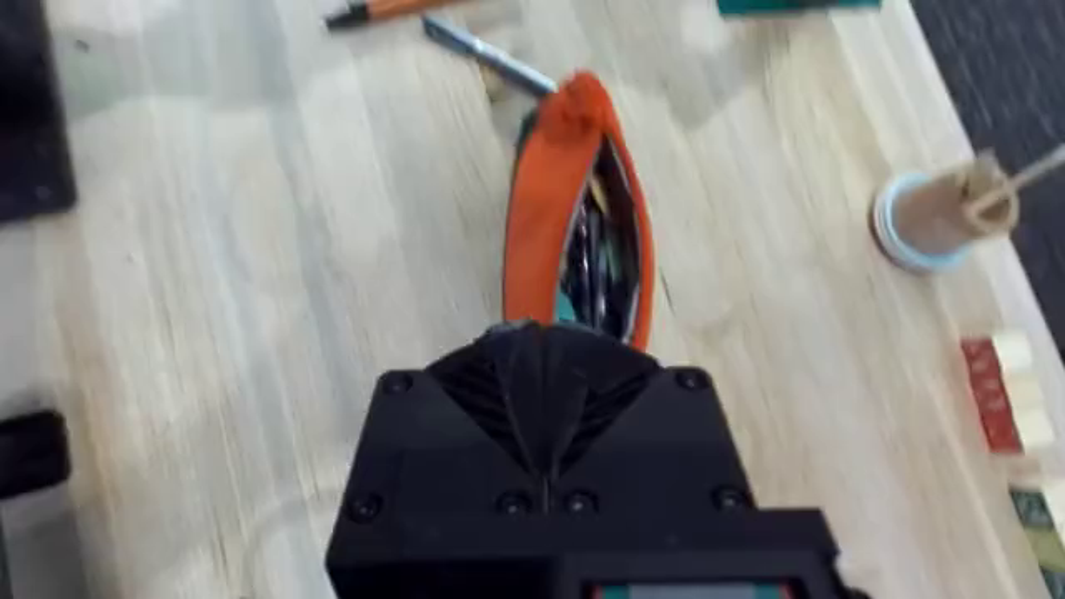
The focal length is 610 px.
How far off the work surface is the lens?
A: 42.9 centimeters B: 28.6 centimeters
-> A
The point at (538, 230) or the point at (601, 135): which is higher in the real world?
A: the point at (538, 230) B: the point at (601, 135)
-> B
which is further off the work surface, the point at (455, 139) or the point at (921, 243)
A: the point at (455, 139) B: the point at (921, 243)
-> B
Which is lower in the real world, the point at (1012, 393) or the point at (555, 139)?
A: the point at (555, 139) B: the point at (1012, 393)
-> B
